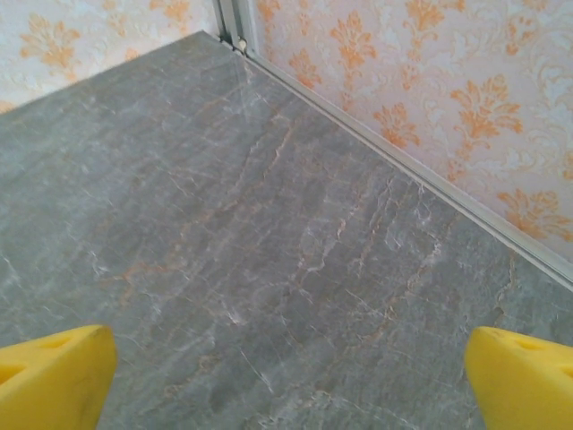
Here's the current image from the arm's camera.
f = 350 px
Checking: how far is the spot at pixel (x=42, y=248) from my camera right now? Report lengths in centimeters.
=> 25.2
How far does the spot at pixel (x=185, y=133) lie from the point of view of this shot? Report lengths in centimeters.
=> 31.8
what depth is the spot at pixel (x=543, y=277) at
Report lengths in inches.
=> 8.5
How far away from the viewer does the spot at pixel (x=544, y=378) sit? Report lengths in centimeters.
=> 6.7
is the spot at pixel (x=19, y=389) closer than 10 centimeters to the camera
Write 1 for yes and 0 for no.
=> 1
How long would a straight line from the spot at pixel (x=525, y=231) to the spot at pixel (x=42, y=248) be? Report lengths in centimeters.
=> 37.5
